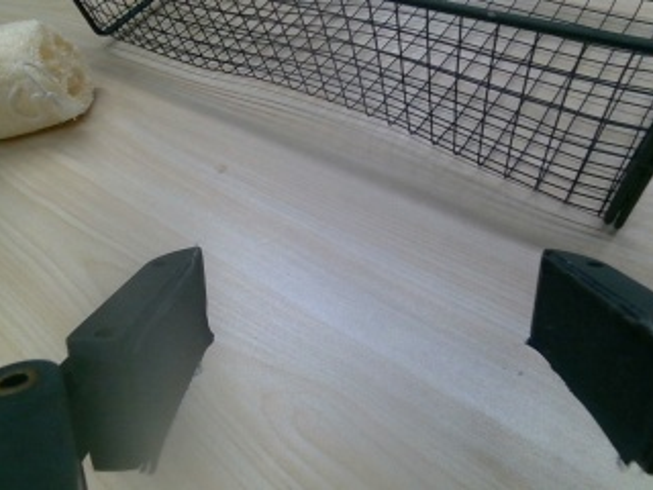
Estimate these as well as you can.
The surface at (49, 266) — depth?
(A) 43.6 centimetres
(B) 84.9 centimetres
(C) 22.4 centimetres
C

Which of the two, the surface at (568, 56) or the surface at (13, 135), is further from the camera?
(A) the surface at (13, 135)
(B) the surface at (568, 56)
A

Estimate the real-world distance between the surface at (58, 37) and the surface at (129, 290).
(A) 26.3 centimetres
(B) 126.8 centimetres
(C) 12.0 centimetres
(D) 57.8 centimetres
A

